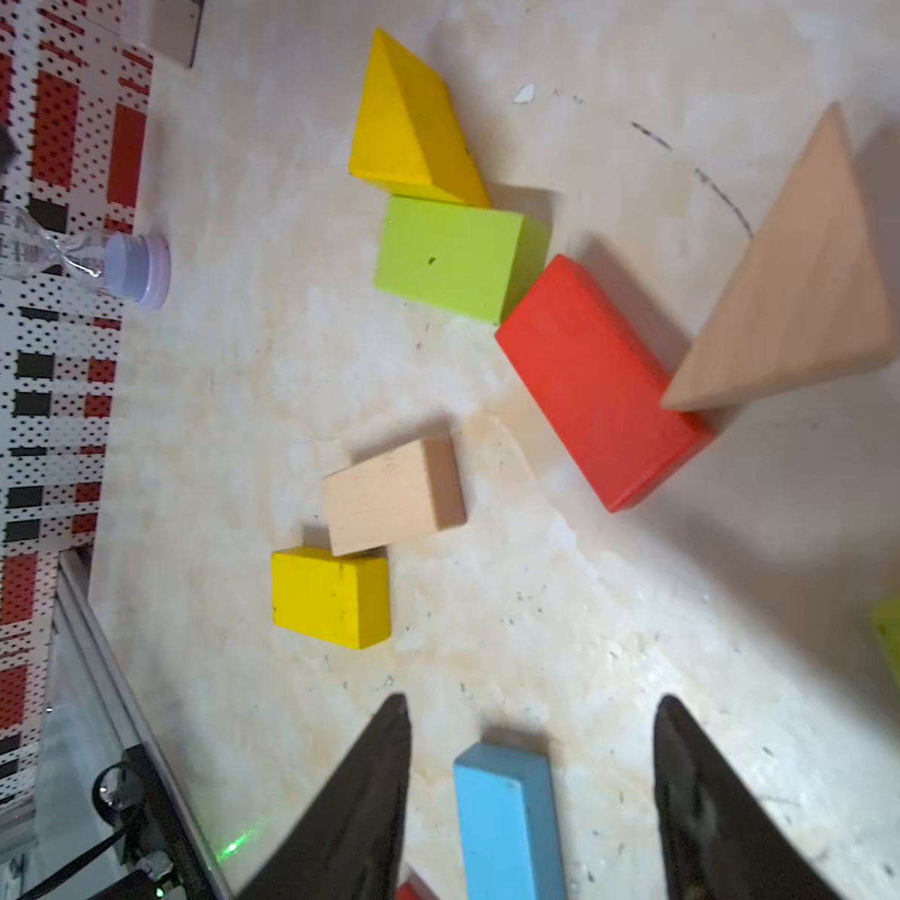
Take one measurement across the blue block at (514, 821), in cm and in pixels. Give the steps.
Physical size ~ 3.1 cm
Opposite edges: (459, 828), (556, 816)
Apparent size = sqrt((556 - 459)**2 + (828 - 816)**2) = 98 px
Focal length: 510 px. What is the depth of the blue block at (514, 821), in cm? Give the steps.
Distance from the camera = focal length * physical size / apparent size = 510 * 3.1 / 98 = 16.1 cm
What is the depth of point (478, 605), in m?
0.171
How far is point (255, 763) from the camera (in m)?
0.261
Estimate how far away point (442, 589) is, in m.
0.181
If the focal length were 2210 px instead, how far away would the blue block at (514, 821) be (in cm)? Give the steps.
Distance from the camera = focal length * physical size / apparent size = 2210 * 3.1 / 98 = 69.9 cm
